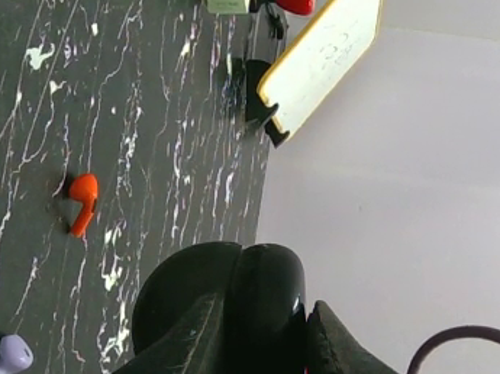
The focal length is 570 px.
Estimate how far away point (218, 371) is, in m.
0.118
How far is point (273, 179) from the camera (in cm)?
91.9
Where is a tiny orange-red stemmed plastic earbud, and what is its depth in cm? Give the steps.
Location: (84, 189)
Edge pixels: (83, 174), (83, 235)
Span in the image = 235 - 174 = 61 px
True span ≈ 3.2 cm
Distance from the camera = focal length × true span / span in the image = 570 × 3.2 / 61 = 29.9 cm
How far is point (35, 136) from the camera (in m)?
0.249
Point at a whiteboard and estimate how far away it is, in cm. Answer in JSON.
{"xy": [338, 35], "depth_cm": 68.1}
